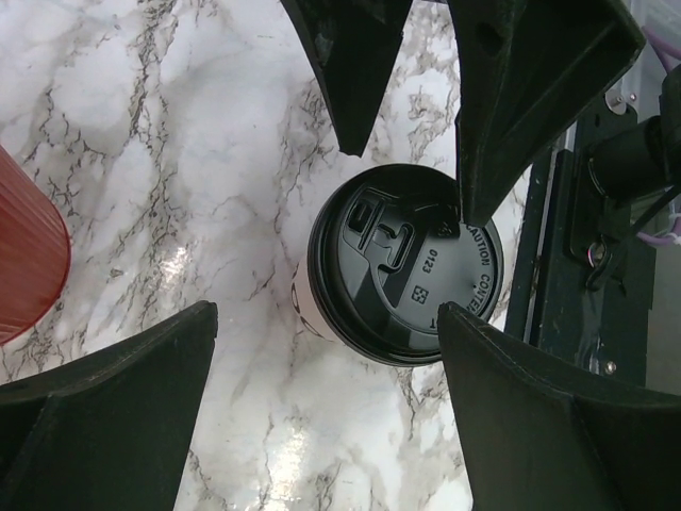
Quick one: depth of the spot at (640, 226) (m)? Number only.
0.375
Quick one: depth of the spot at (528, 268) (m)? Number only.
0.360
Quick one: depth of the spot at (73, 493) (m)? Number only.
0.073
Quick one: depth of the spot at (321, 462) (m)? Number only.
0.261
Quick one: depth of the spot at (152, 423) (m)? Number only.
0.101
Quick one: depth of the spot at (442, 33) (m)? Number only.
0.377
